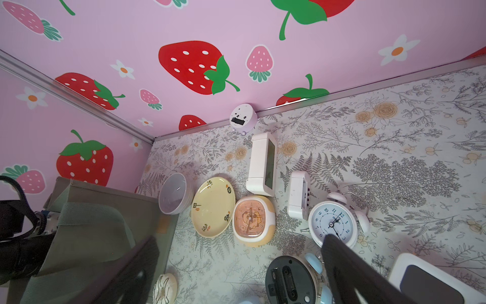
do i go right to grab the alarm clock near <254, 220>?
Yes
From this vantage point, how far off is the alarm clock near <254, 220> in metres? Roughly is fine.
0.39 m
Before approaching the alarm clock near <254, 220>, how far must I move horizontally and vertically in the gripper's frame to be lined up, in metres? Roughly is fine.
0.03 m to the right; 0.22 m down
